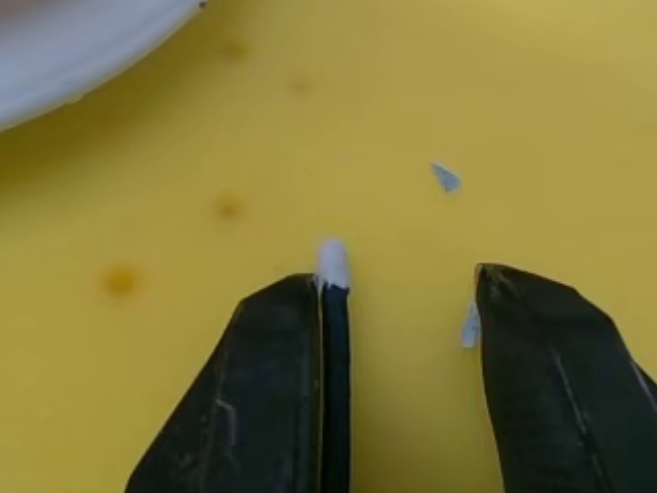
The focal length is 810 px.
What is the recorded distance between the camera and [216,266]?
111 millimetres

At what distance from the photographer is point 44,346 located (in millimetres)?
102

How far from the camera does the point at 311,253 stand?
11.2 centimetres

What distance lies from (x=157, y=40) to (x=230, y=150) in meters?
0.020

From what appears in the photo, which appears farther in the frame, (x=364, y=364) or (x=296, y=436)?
(x=364, y=364)

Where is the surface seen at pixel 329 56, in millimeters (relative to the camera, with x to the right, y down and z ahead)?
(0, -33, 138)

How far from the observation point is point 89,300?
107 mm

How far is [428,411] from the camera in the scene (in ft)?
0.322

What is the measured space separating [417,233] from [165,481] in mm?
59

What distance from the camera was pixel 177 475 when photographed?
6.7 centimetres

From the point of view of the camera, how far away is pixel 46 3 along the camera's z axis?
116 mm

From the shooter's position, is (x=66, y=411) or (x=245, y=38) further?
(x=245, y=38)

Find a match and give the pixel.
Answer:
(331, 342)

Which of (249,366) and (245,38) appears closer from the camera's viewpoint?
(249,366)

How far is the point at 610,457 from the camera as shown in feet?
0.213

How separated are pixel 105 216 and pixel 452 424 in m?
0.057

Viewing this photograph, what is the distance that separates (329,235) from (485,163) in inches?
1.12

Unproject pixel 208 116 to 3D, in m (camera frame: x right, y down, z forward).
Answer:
(-0.019, -0.021, 0.128)
